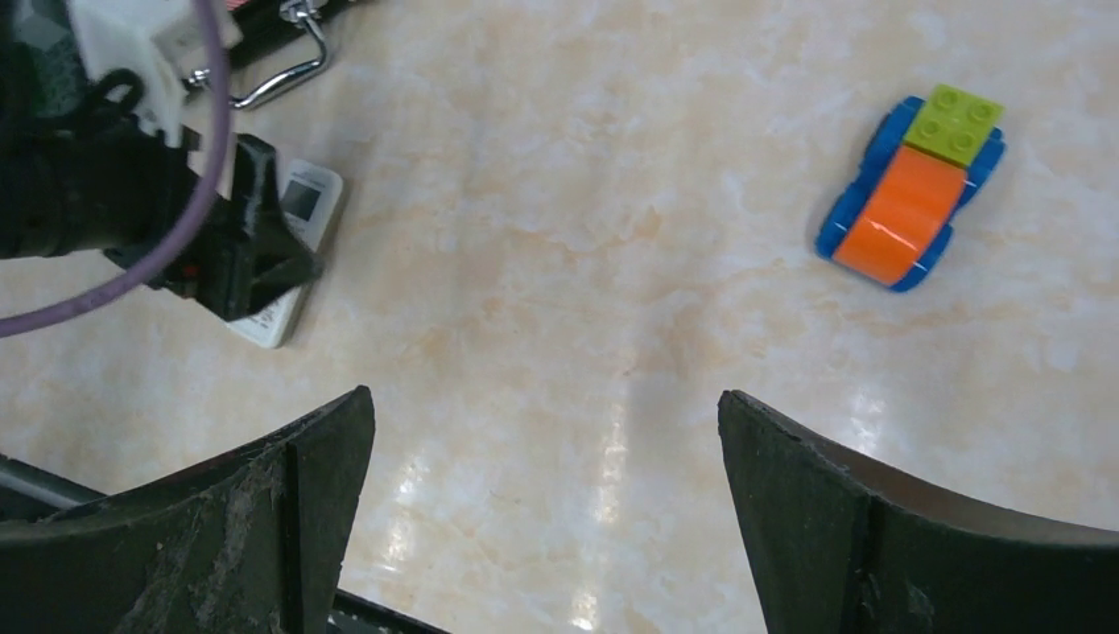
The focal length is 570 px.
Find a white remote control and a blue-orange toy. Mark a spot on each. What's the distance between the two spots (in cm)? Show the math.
White remote control: at (313, 184), depth ≈ 39.3 cm
Blue-orange toy: at (934, 151), depth ≈ 27.4 cm
Difference across the image ≈ 35.3 cm
Depth difference = 39.3 − 27.4 = 11.9 cm
Straight-line distance = √(difference across the image² + depth difference²) = √(35.3² + 11.9²) = 37.3 cm
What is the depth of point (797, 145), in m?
0.329
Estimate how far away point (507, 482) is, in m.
0.358
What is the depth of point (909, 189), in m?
0.260
